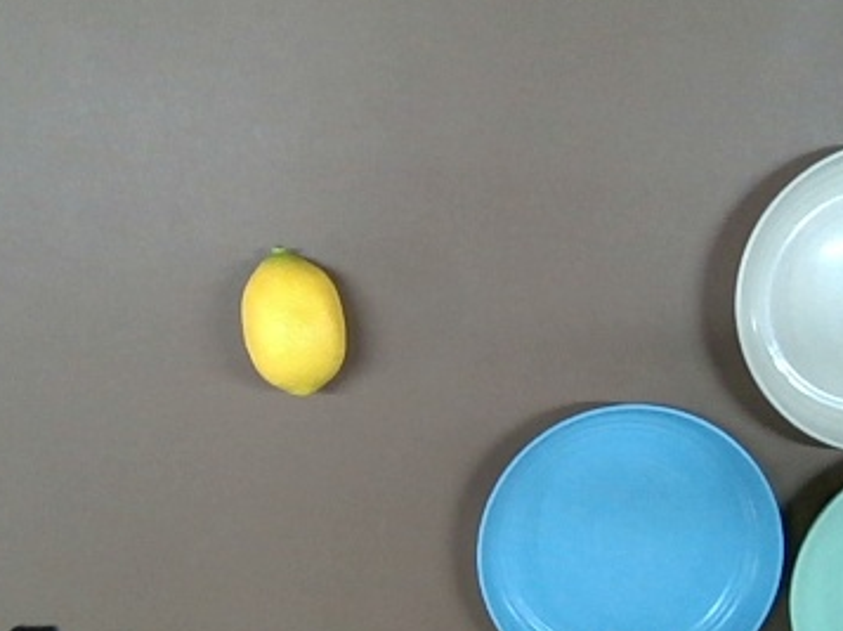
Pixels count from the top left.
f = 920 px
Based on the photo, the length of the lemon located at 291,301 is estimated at 9 cm.
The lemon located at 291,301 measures 6 cm across.
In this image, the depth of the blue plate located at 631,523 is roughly 61 cm.
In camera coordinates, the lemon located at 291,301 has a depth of 55 cm.
